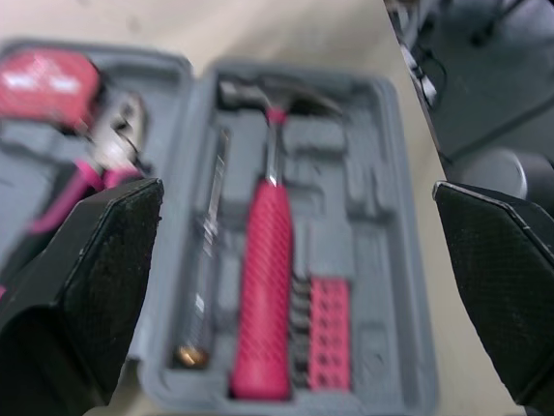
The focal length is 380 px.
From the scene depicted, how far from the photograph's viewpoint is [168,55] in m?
0.233

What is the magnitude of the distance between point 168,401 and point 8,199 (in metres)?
0.147

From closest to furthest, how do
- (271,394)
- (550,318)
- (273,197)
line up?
(550,318) → (271,394) → (273,197)

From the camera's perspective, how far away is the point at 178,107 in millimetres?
223

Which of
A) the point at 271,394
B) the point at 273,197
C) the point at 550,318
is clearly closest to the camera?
the point at 550,318

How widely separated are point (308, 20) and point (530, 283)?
0.331m

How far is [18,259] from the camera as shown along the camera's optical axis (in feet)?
0.546

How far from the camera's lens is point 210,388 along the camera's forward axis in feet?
0.513

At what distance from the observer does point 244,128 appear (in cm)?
22.0

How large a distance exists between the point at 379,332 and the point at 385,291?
0.021 meters

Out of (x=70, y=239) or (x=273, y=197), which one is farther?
(x=273, y=197)

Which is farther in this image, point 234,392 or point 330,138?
point 330,138

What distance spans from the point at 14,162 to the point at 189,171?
4.44 inches

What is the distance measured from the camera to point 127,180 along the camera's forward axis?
0.190 metres

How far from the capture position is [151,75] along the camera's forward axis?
23.6 centimetres

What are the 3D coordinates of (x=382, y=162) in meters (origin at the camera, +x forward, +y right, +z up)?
(0.222, 0.061, 0.027)

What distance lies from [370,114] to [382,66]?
0.090m

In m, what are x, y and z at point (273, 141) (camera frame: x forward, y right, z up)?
(0.218, -0.002, 0.038)

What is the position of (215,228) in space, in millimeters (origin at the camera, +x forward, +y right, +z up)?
(198, -32, -11)

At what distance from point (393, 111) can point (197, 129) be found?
4.67 inches

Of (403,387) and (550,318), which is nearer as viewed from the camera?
(550,318)

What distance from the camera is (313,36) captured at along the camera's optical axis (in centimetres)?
32.7

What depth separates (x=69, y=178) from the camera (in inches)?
7.34
